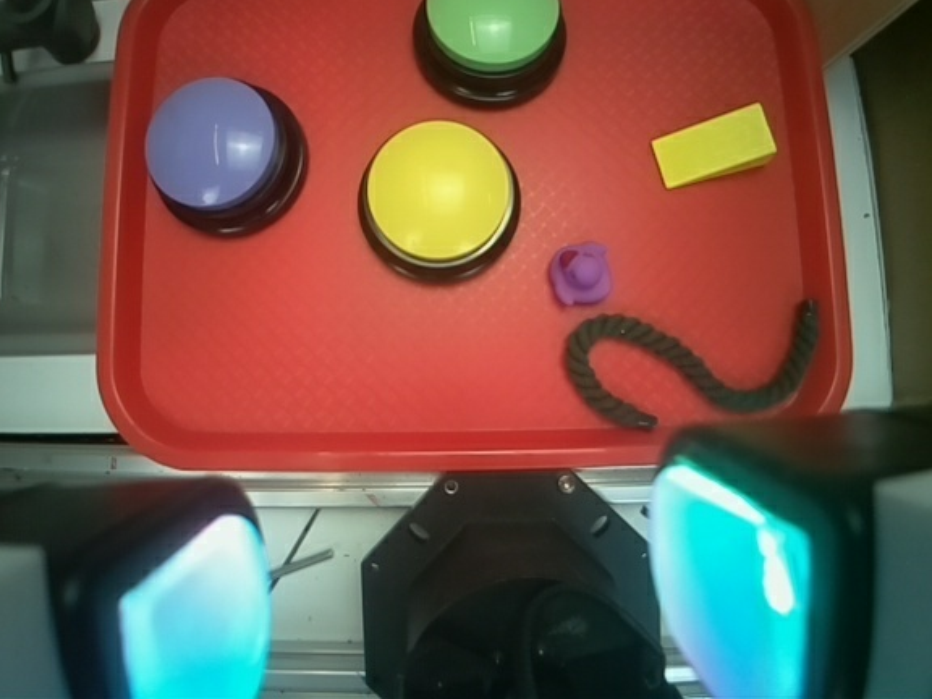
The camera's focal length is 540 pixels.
The yellow wedge appears at a camera distance of 29.4 cm.
The true width of the yellow button is 7.9 cm.
The straight-line distance between the purple duck at (580, 272) and the yellow wedge at (715, 144) is 11.1 cm.
The z-distance from the camera to the red tray is 29.1 cm.
From where the picture was taken, the purple duck is about 27.6 cm away.
For the yellow wedge, the width is 3.2 cm.
